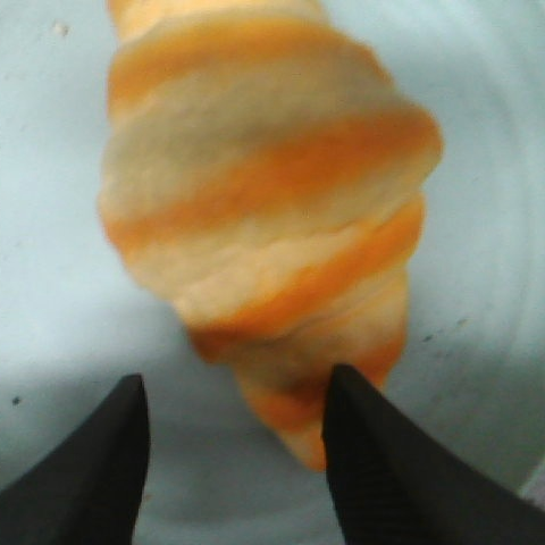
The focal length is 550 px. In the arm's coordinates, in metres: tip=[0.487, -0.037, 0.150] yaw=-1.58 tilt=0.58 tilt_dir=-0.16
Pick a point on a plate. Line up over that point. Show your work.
Plate: at (11, 318)
Spot straight below the gripper: (234, 406)
Offset right in the picture: about -0.057 m
Offset up in the picture: about 0.024 m
Picture right, in the arm's axes = (cos(yaw), sin(yaw)) = (cos(-1.58), sin(-1.58)) = (-0.009, -1.000)
Picture up, in the arm's axes = (-sin(yaw), cos(yaw)) = (1.000, -0.009)
Move = offset right * picture right + offset up * picture up = -0.057 * (-0.009, -1.000) + 0.024 * (1.000, -0.009) = (0.025, 0.057) m
New position = tip + move = (0.487, -0.037) + (0.025, 0.057) = (0.512, 0.020) m
Distance to move = sqrt(0.025^2 + 0.057^2) = 0.062 m
Lined up before the move (within 0.02 m)? 0.062 >= 0.02, so no
